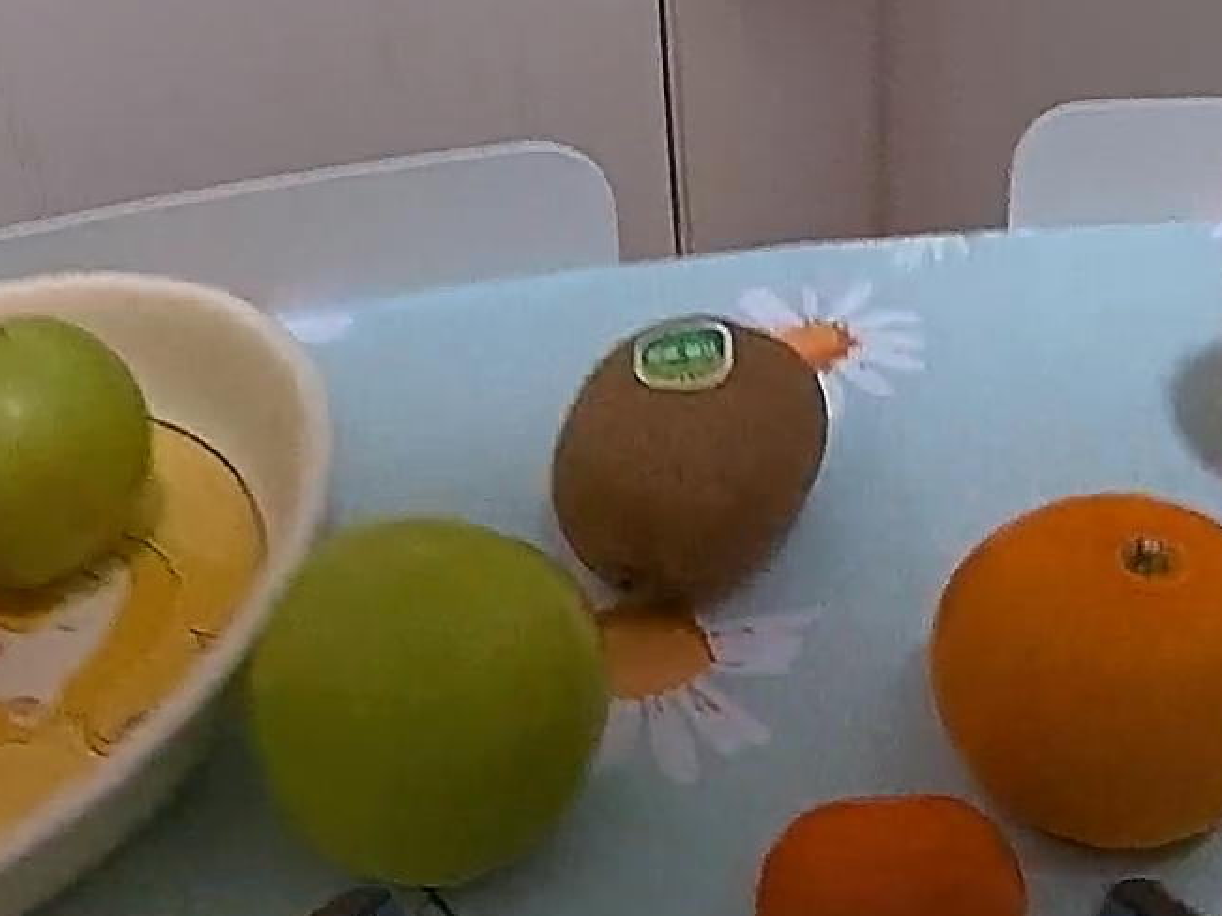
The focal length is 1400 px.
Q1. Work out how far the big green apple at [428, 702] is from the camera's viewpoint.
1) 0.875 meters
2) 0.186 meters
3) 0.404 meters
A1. 2) 0.186 meters

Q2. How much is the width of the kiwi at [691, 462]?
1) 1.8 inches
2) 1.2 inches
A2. 1) 1.8 inches

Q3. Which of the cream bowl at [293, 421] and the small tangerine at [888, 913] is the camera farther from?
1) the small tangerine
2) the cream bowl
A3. 2) the cream bowl

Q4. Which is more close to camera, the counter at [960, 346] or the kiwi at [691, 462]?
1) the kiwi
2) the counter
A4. 1) the kiwi

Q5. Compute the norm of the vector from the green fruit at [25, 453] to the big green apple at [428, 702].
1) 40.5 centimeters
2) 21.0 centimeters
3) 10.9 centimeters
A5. 3) 10.9 centimeters

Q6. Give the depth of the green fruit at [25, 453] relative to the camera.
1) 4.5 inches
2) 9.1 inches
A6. 2) 9.1 inches

